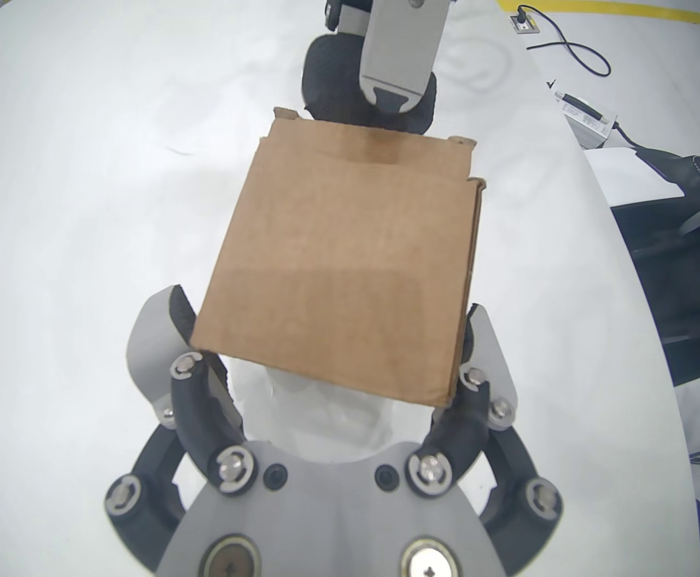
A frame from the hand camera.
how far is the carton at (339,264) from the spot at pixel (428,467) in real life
Around 5.8 centimeters
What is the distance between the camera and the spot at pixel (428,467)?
Around 5.6 centimeters
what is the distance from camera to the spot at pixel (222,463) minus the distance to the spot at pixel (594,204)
Around -12.1 centimeters
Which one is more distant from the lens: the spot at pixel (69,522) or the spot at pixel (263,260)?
The spot at pixel (69,522)
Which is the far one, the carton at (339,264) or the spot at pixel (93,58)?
The spot at pixel (93,58)
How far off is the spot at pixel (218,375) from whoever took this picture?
Around 8.6 centimeters
